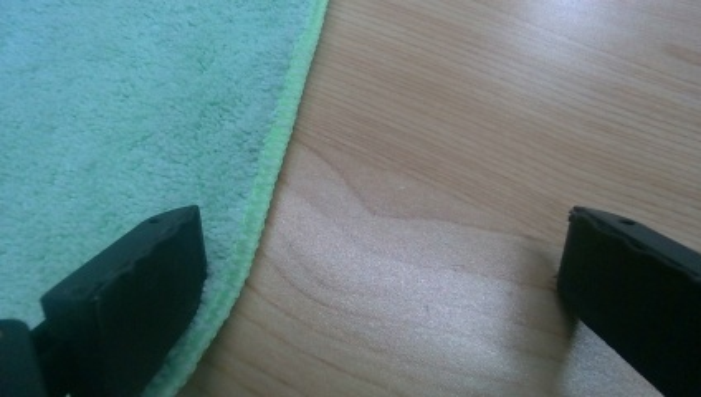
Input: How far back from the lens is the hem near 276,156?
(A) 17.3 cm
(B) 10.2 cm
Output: B
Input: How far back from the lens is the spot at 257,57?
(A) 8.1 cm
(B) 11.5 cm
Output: B
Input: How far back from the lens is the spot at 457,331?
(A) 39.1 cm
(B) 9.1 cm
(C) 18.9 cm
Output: B
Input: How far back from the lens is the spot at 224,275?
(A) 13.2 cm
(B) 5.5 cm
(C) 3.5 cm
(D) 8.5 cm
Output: D
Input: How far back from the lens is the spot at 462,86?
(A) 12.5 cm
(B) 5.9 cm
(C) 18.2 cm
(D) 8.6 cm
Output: A
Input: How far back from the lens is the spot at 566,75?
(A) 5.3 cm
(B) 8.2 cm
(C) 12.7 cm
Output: C
